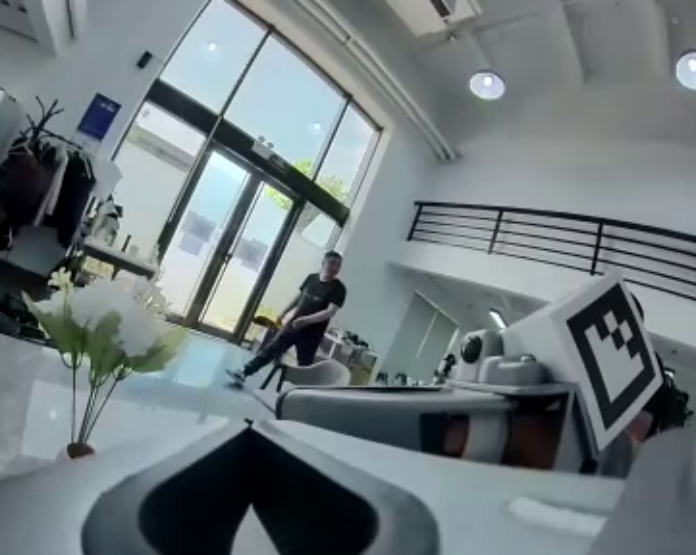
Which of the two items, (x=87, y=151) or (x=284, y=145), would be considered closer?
(x=87, y=151)

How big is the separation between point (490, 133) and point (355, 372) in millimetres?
4865

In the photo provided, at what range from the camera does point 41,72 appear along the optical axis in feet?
4.773

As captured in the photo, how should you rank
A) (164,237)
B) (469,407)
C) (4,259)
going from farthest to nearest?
(164,237) > (4,259) > (469,407)

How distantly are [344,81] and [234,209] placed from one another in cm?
277.1

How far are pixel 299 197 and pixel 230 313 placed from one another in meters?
2.000

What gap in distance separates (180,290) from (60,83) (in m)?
2.830

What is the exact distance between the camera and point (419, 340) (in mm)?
7046

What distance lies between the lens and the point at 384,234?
5.308 metres

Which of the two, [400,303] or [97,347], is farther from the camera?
[400,303]

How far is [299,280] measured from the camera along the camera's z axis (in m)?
4.555

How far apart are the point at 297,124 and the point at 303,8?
65.88 inches

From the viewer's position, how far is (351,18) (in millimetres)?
3728

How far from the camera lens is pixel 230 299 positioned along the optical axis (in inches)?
150.04

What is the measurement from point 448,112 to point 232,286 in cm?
553.1

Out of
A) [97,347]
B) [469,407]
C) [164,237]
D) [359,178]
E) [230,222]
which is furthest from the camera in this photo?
[359,178]

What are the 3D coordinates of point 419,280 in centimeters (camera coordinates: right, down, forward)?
(148.9, 5.9, 634.1)

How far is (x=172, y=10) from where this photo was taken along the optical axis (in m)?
2.253

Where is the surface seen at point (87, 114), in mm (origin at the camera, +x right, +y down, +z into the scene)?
(-2486, -1742, 1921)

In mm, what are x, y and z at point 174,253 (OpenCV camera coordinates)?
(-2114, -311, 3147)

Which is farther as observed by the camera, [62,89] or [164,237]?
[164,237]

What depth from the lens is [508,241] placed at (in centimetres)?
453.7

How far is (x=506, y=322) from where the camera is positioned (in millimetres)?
5631
